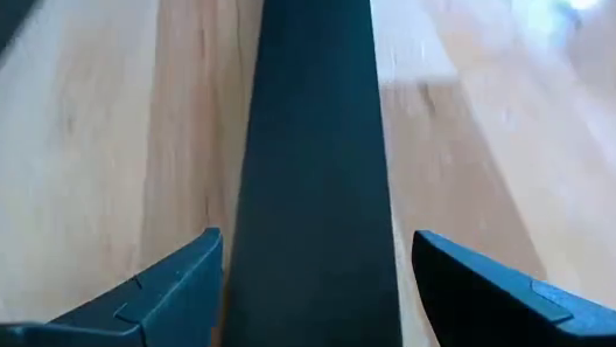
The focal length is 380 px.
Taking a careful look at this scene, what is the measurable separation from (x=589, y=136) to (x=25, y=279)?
0.213m

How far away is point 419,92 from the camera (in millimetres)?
164

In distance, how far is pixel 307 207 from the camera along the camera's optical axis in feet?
0.384

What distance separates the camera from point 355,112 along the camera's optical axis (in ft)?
0.445

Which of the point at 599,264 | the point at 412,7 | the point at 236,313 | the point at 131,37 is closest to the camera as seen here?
the point at 236,313

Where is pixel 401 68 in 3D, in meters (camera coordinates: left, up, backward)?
(-0.041, 0.046, -0.171)

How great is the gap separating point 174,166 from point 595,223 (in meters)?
0.152

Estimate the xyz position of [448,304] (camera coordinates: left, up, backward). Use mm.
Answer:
(-32, -30, -88)

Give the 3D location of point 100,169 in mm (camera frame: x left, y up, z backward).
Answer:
(77, 1, -136)

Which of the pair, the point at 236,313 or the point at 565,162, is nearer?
the point at 236,313

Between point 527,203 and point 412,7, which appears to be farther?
point 412,7

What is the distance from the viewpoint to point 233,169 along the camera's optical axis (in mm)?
139

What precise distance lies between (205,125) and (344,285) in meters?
0.084

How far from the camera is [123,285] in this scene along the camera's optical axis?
68 mm

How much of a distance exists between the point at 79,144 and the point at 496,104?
0.169m

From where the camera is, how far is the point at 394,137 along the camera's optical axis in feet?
0.497

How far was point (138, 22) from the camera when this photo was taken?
17.7 cm

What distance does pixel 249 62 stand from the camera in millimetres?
167

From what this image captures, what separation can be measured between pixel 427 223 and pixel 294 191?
0.161 feet

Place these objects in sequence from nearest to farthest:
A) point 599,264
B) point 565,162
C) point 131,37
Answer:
point 599,264 < point 565,162 < point 131,37

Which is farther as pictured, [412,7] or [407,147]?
[412,7]

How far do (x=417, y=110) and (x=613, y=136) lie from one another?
0.078 meters

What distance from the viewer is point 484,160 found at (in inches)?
5.84
